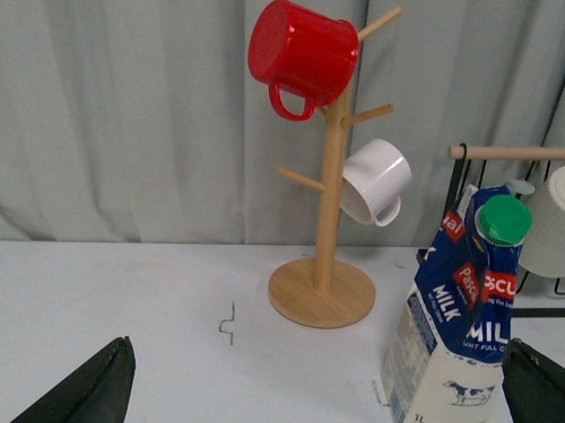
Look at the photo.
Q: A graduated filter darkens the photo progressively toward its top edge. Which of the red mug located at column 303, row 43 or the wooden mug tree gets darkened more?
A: the red mug
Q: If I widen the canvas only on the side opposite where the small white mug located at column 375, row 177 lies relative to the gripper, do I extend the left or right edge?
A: left
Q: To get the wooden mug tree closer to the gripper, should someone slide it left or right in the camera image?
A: left
